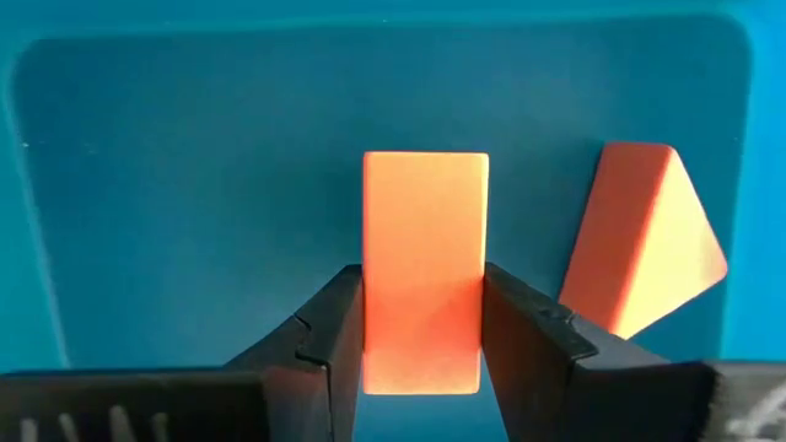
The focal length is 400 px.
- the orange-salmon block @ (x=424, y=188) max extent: 2.5 inches
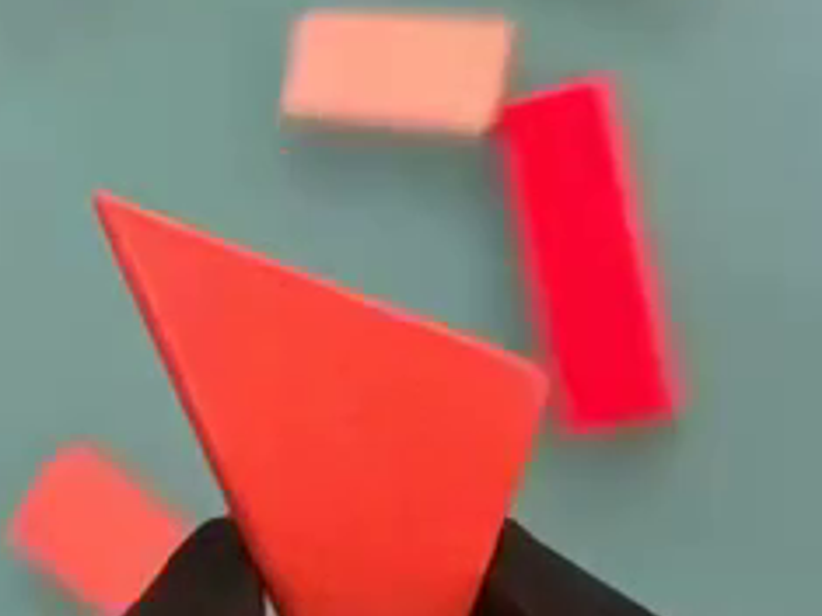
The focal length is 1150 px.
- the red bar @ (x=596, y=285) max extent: 3.5 inches
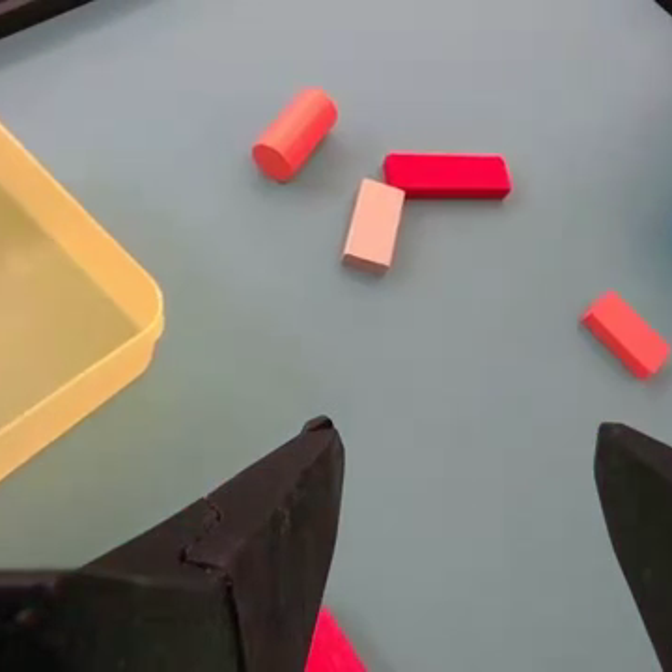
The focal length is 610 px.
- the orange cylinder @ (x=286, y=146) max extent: 2.6 inches
